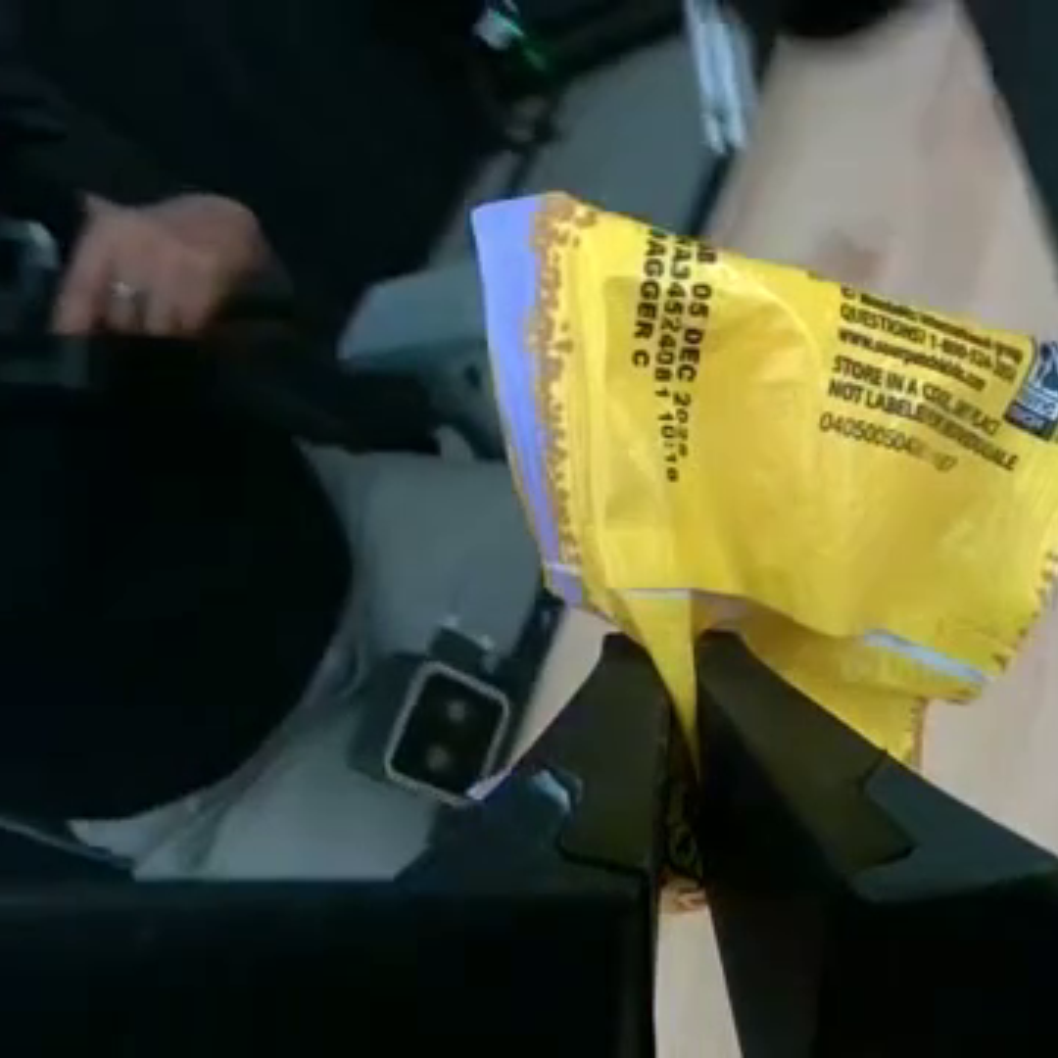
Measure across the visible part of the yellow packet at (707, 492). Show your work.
Real size ~ 6.3 cm
Endpoints: (505, 433), (1049, 592)
Apparent size = sqrt((1049 - 505)**2 + (592 - 433)**2) = 567 px
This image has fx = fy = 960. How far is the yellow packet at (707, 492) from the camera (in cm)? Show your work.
Depth = focal length * real size / apparent size = 960 * 6.3 / 567 = 10.7 cm
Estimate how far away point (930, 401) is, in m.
0.100
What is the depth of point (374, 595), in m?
0.821
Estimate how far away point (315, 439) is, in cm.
95.8
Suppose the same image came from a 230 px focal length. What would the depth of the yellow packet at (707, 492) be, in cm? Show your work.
Depth = focal length * real size / apparent size = 230 * 6.3 / 567 = 2.6 cm
